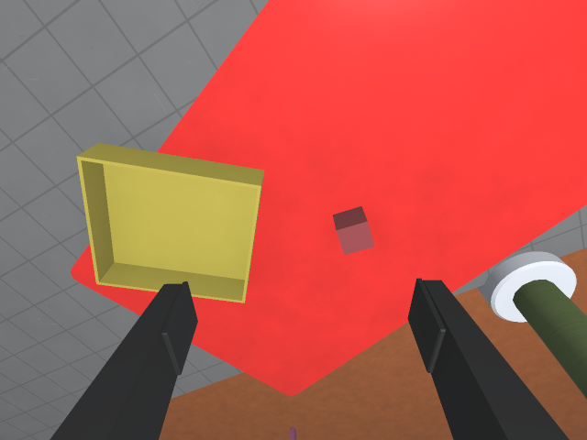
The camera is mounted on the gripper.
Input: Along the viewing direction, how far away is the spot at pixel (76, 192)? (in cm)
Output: 32.6 cm
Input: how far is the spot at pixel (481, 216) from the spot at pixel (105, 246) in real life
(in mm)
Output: 385 mm
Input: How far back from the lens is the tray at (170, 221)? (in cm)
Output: 34.0 cm
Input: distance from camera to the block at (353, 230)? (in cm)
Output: 31.3 cm
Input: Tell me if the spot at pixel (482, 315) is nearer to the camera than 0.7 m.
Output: no
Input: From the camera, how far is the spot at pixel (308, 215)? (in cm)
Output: 34.0 cm
